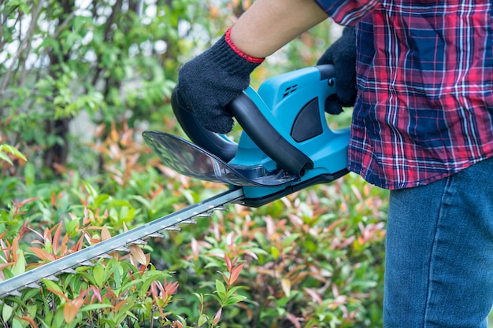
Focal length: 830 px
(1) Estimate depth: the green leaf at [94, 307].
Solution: The green leaf at [94, 307] sits about 1.09 m away.
